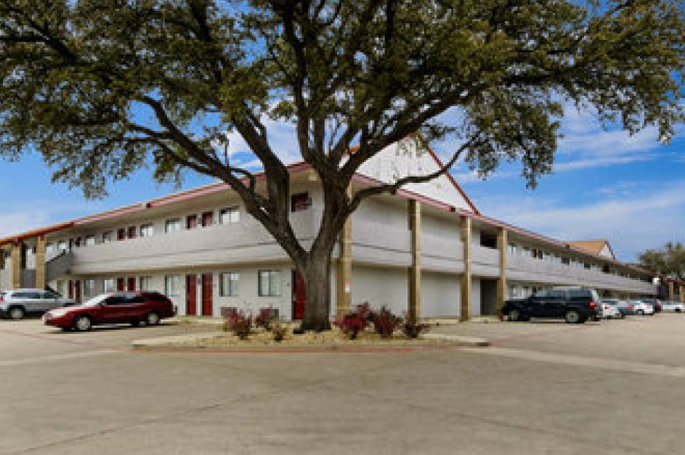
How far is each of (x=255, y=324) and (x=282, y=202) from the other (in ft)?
13.7

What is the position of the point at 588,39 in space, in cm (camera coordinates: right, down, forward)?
(666, -511, 1545)

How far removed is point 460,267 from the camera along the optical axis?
32774mm

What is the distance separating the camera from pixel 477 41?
45.9 feet

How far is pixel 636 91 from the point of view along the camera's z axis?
16.4 metres

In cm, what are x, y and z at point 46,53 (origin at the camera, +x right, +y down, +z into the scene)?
(-836, -491, 1590)

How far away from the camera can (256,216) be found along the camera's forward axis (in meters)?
18.3

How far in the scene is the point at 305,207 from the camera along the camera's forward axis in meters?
25.7

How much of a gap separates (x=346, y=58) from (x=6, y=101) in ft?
33.3

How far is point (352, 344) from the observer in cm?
1554

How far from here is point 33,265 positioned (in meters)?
48.2

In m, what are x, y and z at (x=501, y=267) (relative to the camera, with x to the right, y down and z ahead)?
(10.52, 2.64, 37.69)

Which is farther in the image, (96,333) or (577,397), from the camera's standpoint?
(96,333)

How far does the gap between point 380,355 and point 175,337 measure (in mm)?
7258

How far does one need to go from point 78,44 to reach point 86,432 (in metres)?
12.8

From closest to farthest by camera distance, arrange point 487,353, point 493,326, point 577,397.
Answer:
point 577,397 < point 487,353 < point 493,326

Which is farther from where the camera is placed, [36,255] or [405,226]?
[36,255]

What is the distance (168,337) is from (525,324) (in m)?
18.9

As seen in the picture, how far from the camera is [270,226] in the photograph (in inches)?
720

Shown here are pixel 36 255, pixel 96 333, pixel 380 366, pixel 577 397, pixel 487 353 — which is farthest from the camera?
pixel 36 255

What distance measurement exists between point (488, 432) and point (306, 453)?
7.37 feet

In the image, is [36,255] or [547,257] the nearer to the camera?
[36,255]

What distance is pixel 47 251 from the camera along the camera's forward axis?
47.1 metres
